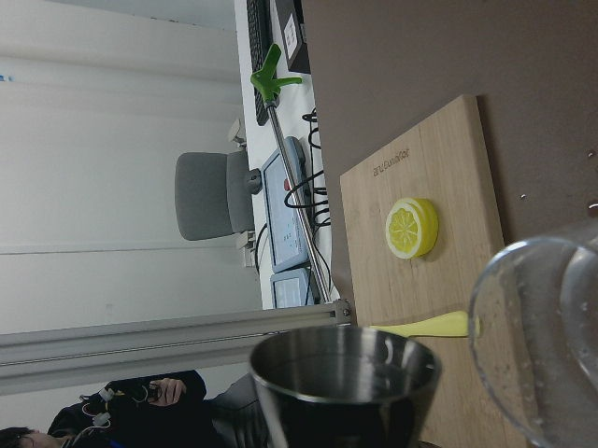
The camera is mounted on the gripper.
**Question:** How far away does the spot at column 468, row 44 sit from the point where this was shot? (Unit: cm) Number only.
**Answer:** 41

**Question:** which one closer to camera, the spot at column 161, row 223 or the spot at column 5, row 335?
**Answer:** spot at column 5, row 335

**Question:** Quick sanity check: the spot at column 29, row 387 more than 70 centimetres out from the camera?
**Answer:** no

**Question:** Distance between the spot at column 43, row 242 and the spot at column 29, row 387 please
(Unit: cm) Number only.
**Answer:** 202

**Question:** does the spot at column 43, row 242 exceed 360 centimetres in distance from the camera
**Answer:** no

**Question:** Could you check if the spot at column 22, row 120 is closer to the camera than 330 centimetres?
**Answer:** yes

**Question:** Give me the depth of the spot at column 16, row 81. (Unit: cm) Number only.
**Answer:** 221

